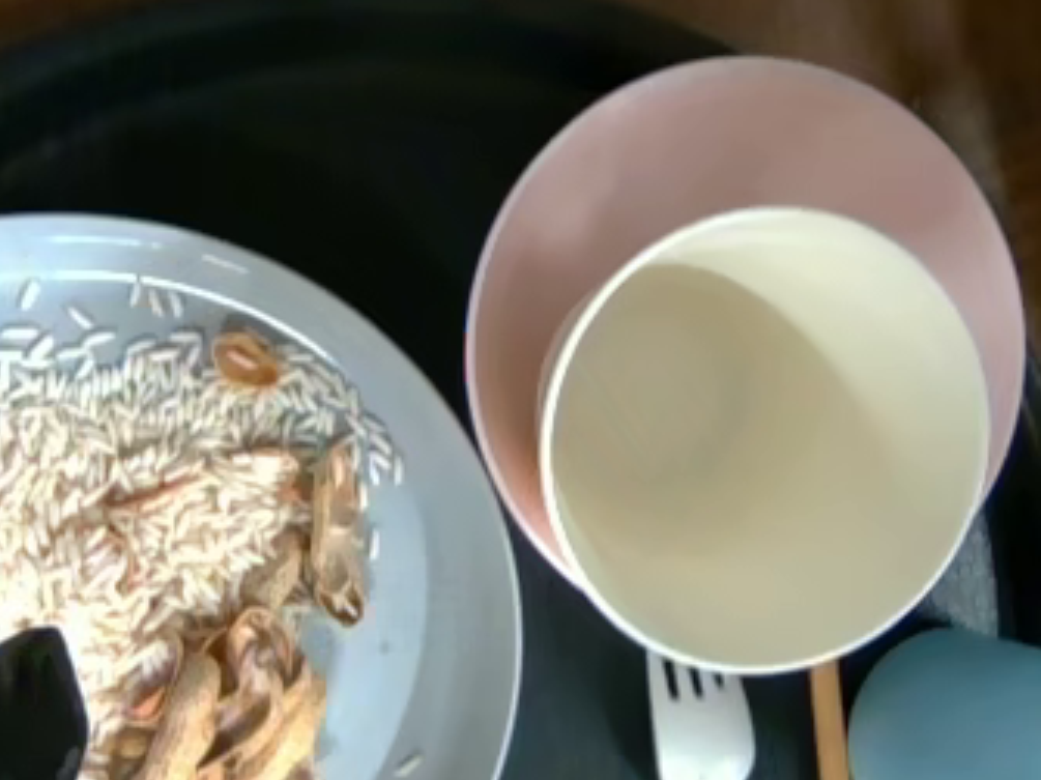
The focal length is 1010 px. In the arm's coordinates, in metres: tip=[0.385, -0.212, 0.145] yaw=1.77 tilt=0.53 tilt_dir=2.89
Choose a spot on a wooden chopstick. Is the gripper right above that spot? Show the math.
Wooden chopstick: at (828, 694)
Spot straight below the gripper: (420, 475)
Error right in the picture ~ 0.110 m
Error up in the picture ~ -0.063 m
Picture right, in the arm's axes = (cos(yaw), sin(yaw)) = (cos(1.77), sin(1.77)) = (-0.198, 0.980)
Picture up, in the arm's axes = (-sin(yaw), cos(yaw)) = (-0.980, -0.198)
Move = error right * picture right + error up * picture up = 0.110 * (-0.198, 0.980) + (-0.063) * (-0.980, -0.198) = (0.040, 0.120) m
Goal = tip + move = (0.385, -0.212) + (0.040, 0.120) = (0.425, -0.092) m
Distance to move = sqrt(0.040**2 + 0.120**2) = 0.126 m
Lined up (within 0.02 m)? 0.126 >= 0.02, so no
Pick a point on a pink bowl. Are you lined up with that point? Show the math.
Pink bowl: at (744, 132)
Spot straight below the gripper: (420, 475)
Error right in the picture ~ 0.062 m
Error up in the picture ~ 0.075 m
Picture right, in the arm's axes = (cos(yaw), sin(yaw)) = (cos(1.77), sin(1.77)) = (-0.198, 0.980)
Picture up, in the arm's axes = (-sin(yaw), cos(yaw)) = (-0.980, -0.198)
Move = error right * picture right + error up * picture up = 0.062 * (-0.198, 0.980) + 0.075 * (-0.980, -0.198) = (-0.086, 0.046) m
Goal = tip + move = (0.385, -0.212) + (-0.086, 0.046) = (0.299, -0.166) m
Distance to move = sqrt((-0.086)**2 + 0.046**2) = 0.098 m
Lined up (within 0.02 m)? 0.098 >= 0.02, so no
